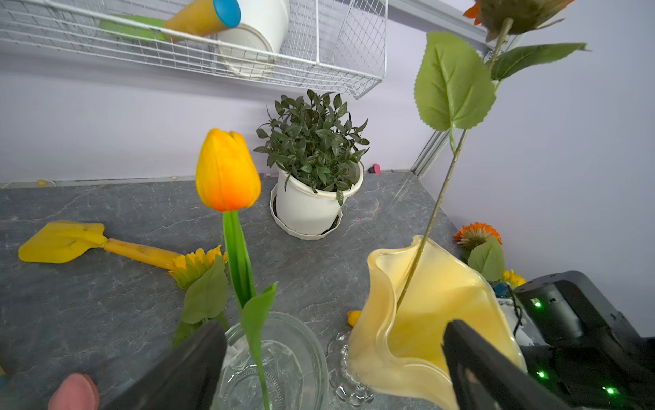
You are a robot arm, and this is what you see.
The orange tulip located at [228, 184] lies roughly 88 mm from the fingertips.
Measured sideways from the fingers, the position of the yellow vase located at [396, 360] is 49 mm to the right.
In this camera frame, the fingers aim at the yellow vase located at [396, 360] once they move down.
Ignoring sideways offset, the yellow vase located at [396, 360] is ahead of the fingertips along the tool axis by 40 mm.
